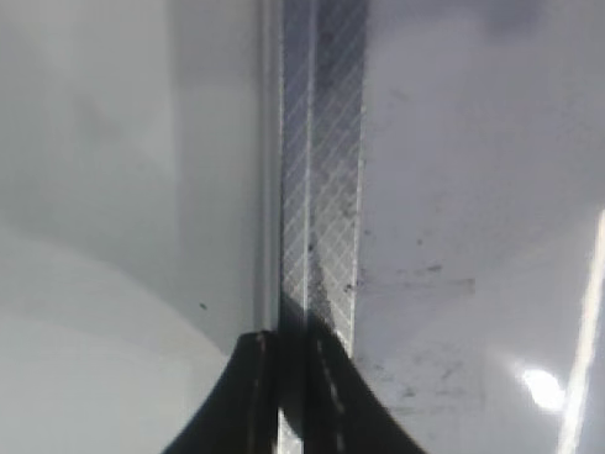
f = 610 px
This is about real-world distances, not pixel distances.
- The spot at <120, 101> from the spot at <201, 4>, distance? Answer in a sentence.
- They're about 2.2 centimetres apart.
- Verify: the spot at <120, 101> has smaller depth from the camera than the spot at <296, 411>. Return a boolean.
- true
- Please compute the straight-line distance between the spot at <296, 411> and the spot at <96, 355>. Tell me briefly.
- 4.3 centimetres or so.
- Estimate, in the real 3D scene, the distance from the spot at <508, 226> to the spot at <335, 170>. Tell me briefly.
- 3.9 centimetres
- Tell me which of the spot at <508, 226> and the spot at <201, 4> is more distant from the lens. Answer in a sentence.
- My answer is the spot at <508, 226>.
